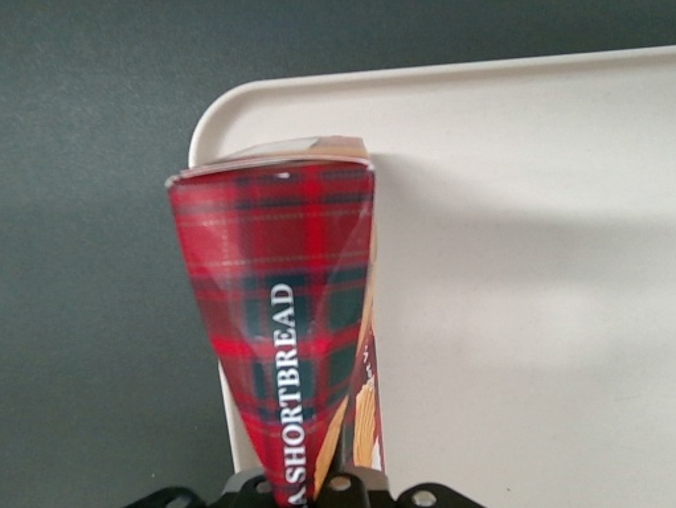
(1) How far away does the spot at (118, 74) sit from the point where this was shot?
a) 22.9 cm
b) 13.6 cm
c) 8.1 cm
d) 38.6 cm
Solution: a
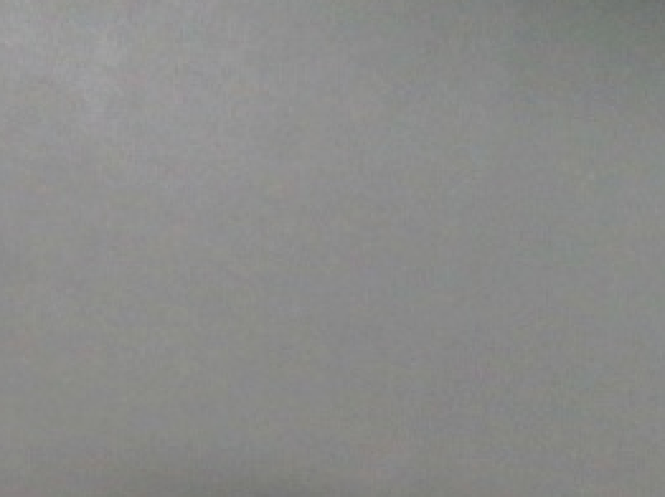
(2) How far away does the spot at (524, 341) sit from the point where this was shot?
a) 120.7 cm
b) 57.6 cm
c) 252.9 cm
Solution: b
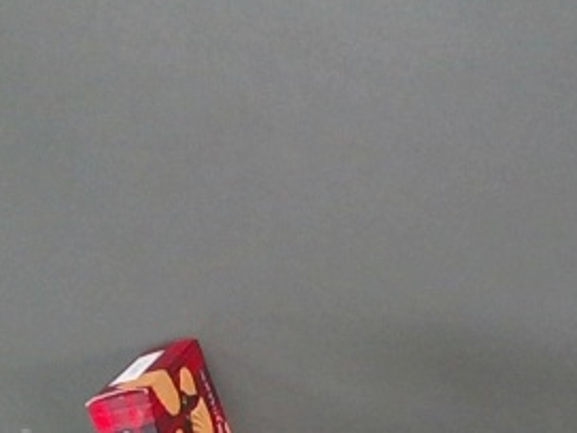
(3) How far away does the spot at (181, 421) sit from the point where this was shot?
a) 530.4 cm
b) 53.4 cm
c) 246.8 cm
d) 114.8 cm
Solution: b
